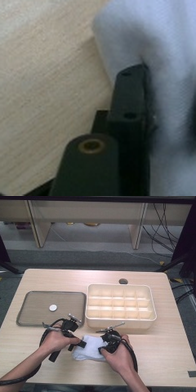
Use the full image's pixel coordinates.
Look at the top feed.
distance from the surface at (x=115, y=8) to the surface at (x=143, y=66)?
2 centimetres

distance from the surface at (x=61, y=112) to the surface at (x=17, y=192)?
3 centimetres

distance from the surface at (x=161, y=175) to the surface at (x=181, y=143)?
1 centimetre

I need to know: is the surface at (x=61, y=112) nearer the camera than the surface at (x=181, y=143) is? Return a boolean.
false

How far is the surface at (x=143, y=66) from me, looking through this camera?
9 centimetres

